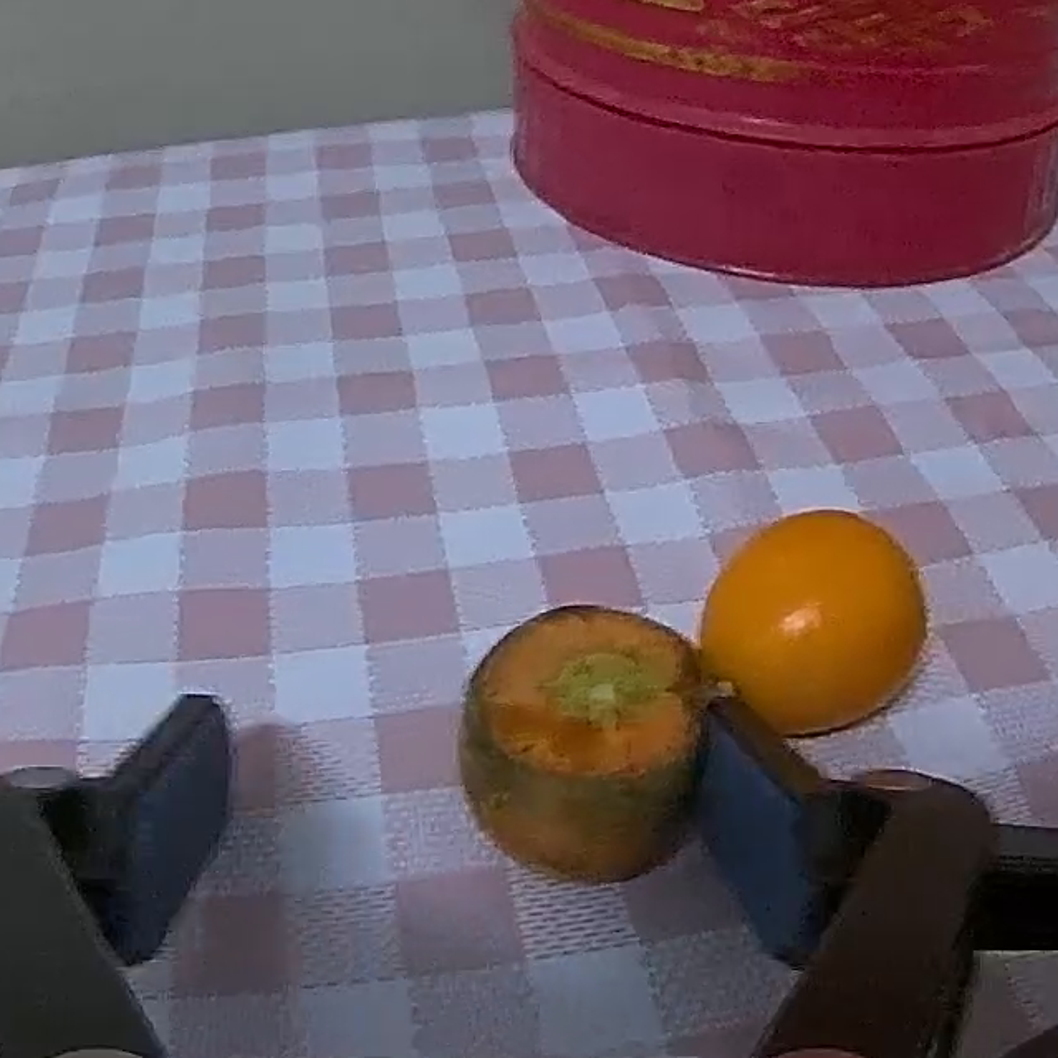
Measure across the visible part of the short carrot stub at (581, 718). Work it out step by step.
Actual size ≈ 3.5 cm
Endpoints: (559, 879), (597, 608)
Size in the image = √((597 − 559)² + (879 − 608)²) = 274 px
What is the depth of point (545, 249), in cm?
29.4
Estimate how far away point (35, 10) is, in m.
0.363
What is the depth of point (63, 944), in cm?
7.5
